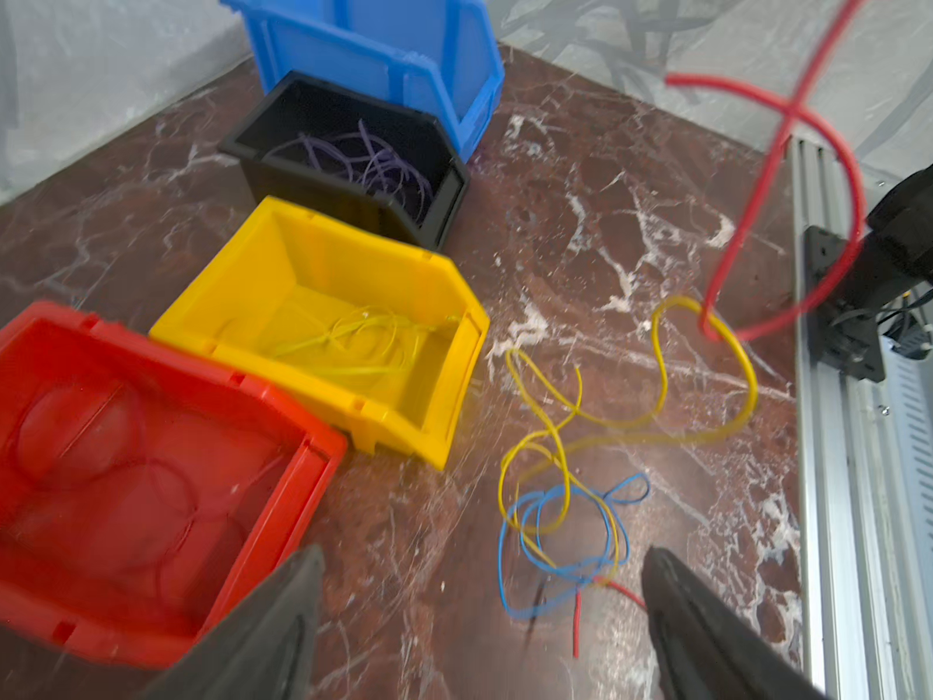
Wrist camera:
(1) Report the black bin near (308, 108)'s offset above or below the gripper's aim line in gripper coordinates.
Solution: 11.0 cm up.
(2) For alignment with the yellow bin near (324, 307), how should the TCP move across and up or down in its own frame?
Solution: 13.3 cm to the left, 3.5 cm down.
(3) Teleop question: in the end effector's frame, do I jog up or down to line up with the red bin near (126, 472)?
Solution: Down.
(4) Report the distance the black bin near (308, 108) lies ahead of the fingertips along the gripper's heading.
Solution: 36.9 cm.
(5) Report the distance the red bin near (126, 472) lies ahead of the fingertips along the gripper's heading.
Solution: 12.9 cm.
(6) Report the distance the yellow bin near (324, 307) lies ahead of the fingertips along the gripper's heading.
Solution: 25.2 cm.
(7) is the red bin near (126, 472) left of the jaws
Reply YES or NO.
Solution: YES.
